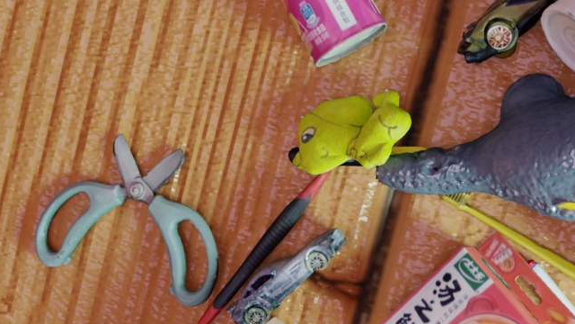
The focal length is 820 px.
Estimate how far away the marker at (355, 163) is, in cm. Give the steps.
Edge pixels: (288, 152), (423, 150)
True size across the line of sight ≈ 11.7 cm
Size in the image = √((423 − 288)² + (152 − 150)²) = 135 px
Depth = focal length × true size ÷ size in the image = 820 × 11.7 ÷ 135 = 71.1 cm
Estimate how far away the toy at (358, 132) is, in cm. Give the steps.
Edge pixels: (293, 148), (408, 131)
True size across the line of sight ≈ 9.7 cm
Size in the image = √((408 − 293)² + (148 − 131)²) = 116 px
Depth = focal length × true size ÷ size in the image = 820 × 9.7 ÷ 116 = 68.6 cm
